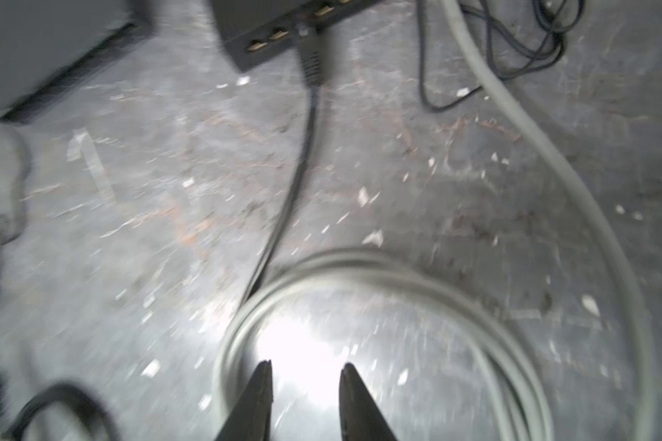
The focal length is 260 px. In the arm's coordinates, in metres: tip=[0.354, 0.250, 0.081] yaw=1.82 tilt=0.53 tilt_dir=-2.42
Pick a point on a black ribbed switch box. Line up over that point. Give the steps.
Black ribbed switch box: at (254, 24)
Spot straight below the gripper: (332, 311)
Offset right in the image ≈ -0.037 m
Offset up in the image ≈ 0.155 m
Image right, in the arm's axes = (cos(yaw), sin(yaw)) = (cos(1.82), sin(1.82)) = (-0.247, 0.969)
Image up, in the arm's axes = (-sin(yaw), cos(yaw)) = (-0.969, -0.247)
Move = offset right × image right + offset up × image up = -0.037 × (-0.247, 0.969) + 0.155 × (-0.969, -0.247) = (-0.141, -0.074) m
Goal = tip + move = (0.354, 0.250) + (-0.141, -0.074) = (0.213, 0.176) m
Length of the move = √((-0.141)² + (-0.074)²) = 0.159 m
Already lined up (within 0.02 m)? 0.159 ≥ 0.02, so no
